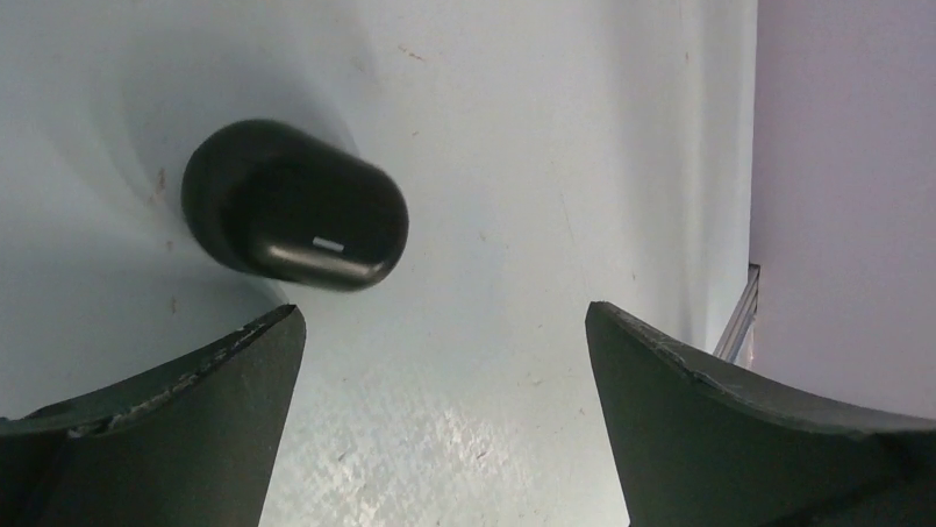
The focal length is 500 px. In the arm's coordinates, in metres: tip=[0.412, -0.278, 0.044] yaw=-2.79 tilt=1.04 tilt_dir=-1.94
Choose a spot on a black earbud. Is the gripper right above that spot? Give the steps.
Black earbud: at (293, 209)
Going straight down, the gripper lands at: (363, 295)
Offset right in the image ≈ -0.040 m
Offset up in the image ≈ 0.034 m
Image right, in the arm's axes = (cos(yaw), sin(yaw)) = (cos(-2.79), sin(-2.79)) = (-0.939, -0.344)
Image up, in the arm's axes = (-sin(yaw), cos(yaw)) = (0.344, -0.939)
Move = offset right × image right + offset up × image up = -0.040 × (-0.939, -0.344) + 0.034 × (0.344, -0.939) = (0.049, -0.018) m
New position = tip + move = (0.412, -0.278) + (0.049, -0.018) = (0.461, -0.296) m
Distance to move = √(0.049² + (-0.018)²) = 0.052 m
Lined up (within 0.02 m)? 0.052 ≥ 0.02, so no
